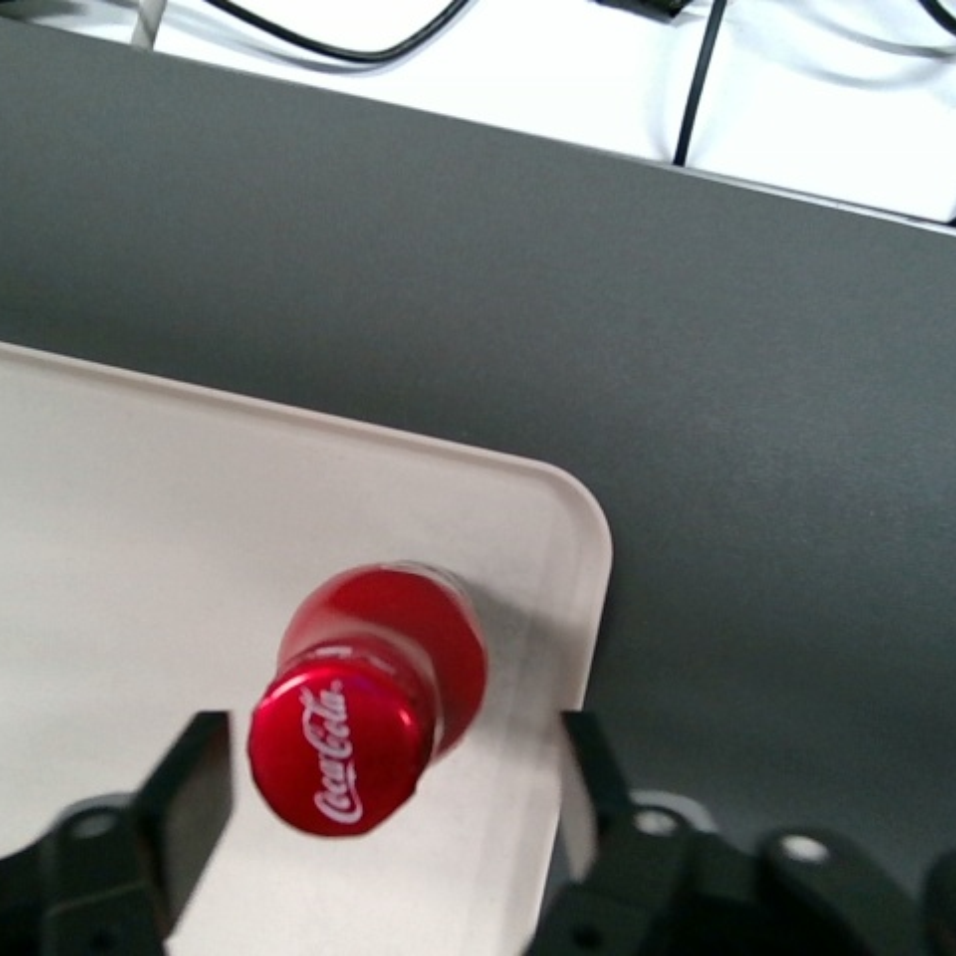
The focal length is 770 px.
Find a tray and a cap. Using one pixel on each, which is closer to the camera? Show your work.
Tray: pixel (54, 556), depth ≈ 29.9 cm
Cap: pixel (341, 731), depth ≈ 12.1 cm
Depths: 12.1 < 29.9
Closer: cap
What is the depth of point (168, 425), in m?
0.30
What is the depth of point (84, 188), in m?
0.32
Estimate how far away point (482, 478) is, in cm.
30.2
